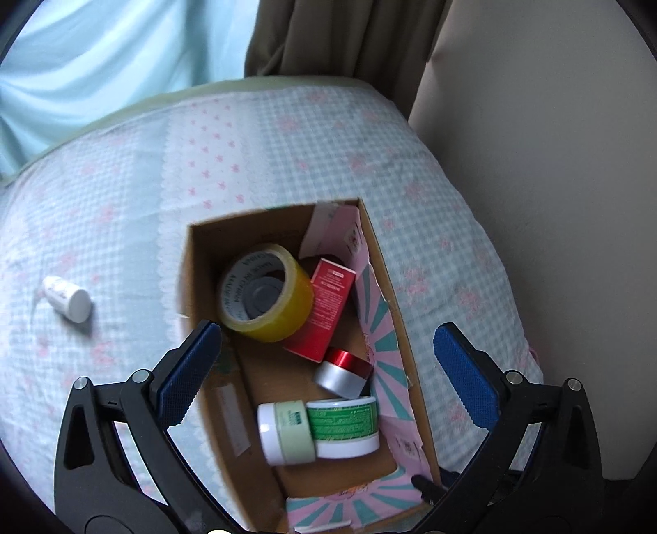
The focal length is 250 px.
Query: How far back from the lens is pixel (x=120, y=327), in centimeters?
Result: Around 24.2 cm
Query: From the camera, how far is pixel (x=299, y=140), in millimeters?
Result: Around 423 mm
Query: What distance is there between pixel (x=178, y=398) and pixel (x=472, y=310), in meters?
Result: Around 0.386 m
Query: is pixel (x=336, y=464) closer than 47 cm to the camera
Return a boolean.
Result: True
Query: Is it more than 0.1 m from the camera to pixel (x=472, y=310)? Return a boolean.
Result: True
